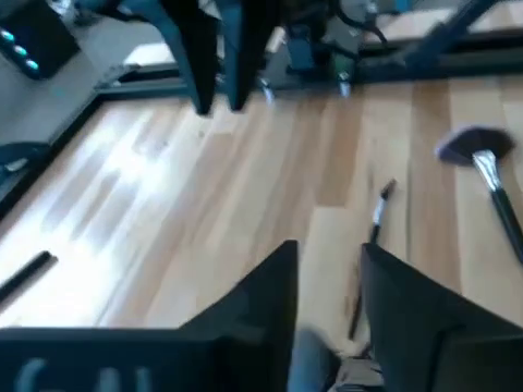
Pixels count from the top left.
TCP lateral offset to the short dark stick seen at (17, 279):
0.31 m to the left.
fingers to the short dark stick seen at (17, 279) forward along the gripper's axis:
0.22 m.
the short dark stick seen at (17, 279) vertical misalignment, end effector frame:
0.15 m down.
